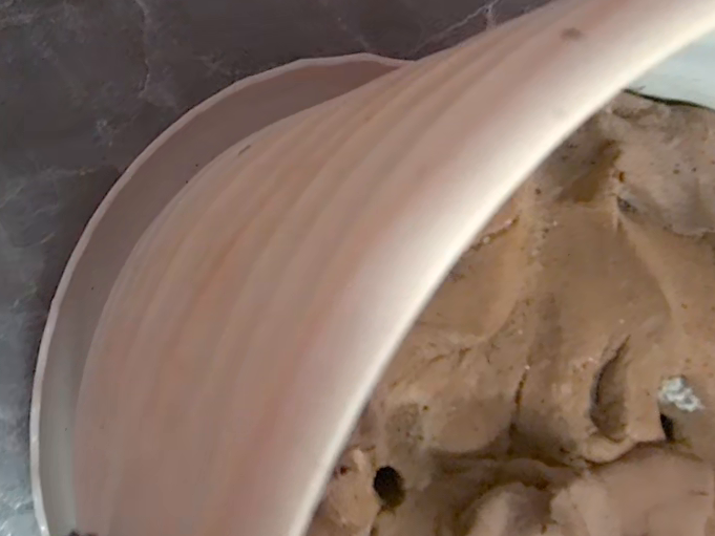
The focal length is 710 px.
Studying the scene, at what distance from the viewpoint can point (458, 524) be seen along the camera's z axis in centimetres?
15.6

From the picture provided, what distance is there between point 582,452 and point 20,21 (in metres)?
0.18

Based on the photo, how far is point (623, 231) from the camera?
6.50 inches

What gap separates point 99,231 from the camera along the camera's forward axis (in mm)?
217

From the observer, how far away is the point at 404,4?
0.881 feet

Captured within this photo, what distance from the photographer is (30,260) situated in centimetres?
20.8

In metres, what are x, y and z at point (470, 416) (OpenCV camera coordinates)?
(0.020, 0.027, 0.161)

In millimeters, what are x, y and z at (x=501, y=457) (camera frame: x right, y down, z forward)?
(26, 35, 164)

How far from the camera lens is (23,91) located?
203 millimetres

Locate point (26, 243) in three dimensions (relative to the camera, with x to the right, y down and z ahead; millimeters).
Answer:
(-104, -6, 207)

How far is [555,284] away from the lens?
16.4 centimetres

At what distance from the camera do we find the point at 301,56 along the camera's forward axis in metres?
0.25

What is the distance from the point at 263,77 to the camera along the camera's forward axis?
0.791 ft
